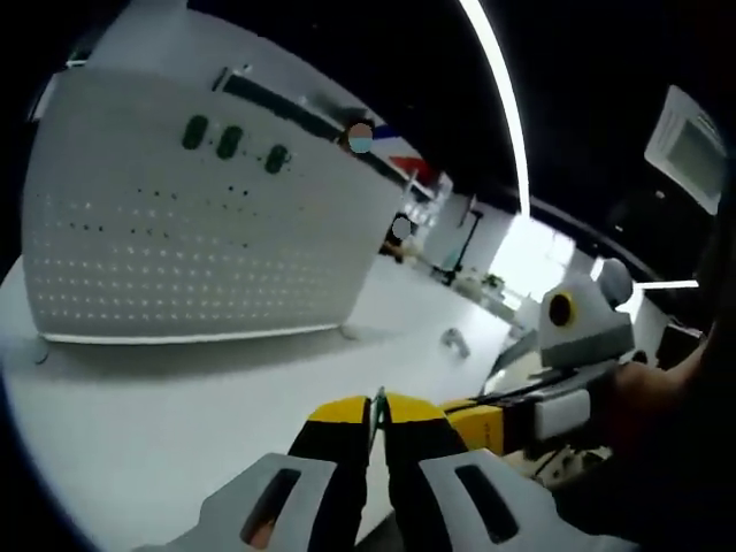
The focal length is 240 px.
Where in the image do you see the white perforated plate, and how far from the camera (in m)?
[196, 247], 0.276 m

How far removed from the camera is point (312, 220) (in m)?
0.41

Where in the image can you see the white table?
(173, 427)

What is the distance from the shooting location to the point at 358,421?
77 mm

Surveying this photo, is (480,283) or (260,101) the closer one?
(260,101)

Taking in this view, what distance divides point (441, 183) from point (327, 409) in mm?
5394

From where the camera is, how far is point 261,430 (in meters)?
0.25

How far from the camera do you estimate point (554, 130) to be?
78.26 inches

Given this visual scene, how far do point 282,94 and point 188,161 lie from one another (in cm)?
225.5

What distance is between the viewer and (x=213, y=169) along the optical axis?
0.24 m

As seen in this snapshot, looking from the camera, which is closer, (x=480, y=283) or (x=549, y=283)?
(x=480, y=283)

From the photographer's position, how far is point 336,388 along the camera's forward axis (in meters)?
0.40

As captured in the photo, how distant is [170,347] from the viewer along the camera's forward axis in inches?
11.13

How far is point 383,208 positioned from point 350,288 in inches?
7.82

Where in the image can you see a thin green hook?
[378, 405]

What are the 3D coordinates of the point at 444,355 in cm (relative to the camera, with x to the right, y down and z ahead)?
(22.5, 23.1, 70.7)

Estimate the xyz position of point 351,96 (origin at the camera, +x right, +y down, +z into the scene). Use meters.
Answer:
(-0.275, -2.543, 2.658)

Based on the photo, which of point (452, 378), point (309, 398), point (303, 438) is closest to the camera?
point (303, 438)

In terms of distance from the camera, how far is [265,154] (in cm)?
28.5

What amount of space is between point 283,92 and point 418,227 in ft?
11.55
